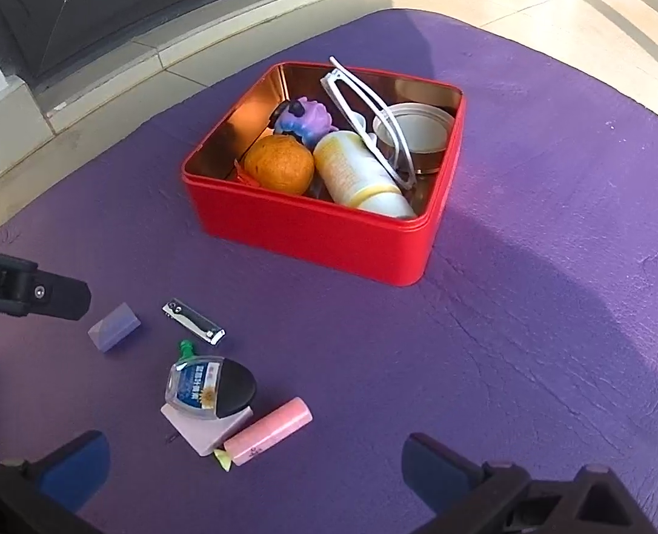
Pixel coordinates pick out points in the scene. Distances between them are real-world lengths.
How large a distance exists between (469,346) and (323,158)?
0.171 meters

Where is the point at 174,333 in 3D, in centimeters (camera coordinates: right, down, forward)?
(-10.8, 4.5, 30.0)

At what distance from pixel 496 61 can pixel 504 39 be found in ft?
0.305

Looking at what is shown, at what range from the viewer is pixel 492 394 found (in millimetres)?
260

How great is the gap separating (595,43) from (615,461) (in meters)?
0.746

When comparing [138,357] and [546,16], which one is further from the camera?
[546,16]

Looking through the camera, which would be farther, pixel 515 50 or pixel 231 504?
pixel 515 50

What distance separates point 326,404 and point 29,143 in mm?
546

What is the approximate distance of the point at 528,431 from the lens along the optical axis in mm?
244

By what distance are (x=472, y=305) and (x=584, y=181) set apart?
199mm

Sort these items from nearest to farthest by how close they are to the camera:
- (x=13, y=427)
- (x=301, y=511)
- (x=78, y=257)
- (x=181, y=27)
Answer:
(x=301, y=511) < (x=13, y=427) < (x=78, y=257) < (x=181, y=27)

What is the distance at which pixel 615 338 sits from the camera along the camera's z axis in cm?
27.7

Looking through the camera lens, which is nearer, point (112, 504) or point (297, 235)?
point (112, 504)

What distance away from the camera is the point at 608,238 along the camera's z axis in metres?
0.333

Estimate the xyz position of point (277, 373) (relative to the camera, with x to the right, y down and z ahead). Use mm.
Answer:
(-32, 67, 278)

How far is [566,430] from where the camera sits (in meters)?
0.242

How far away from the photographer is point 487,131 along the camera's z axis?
42.3 cm

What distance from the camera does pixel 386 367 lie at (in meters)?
0.276

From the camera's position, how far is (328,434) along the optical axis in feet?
0.825

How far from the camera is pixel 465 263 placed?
32.3 cm

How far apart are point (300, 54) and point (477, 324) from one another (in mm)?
432

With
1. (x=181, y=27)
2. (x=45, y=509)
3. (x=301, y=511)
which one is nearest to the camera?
(x=45, y=509)

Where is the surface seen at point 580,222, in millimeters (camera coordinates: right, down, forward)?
(218, -45, 345)
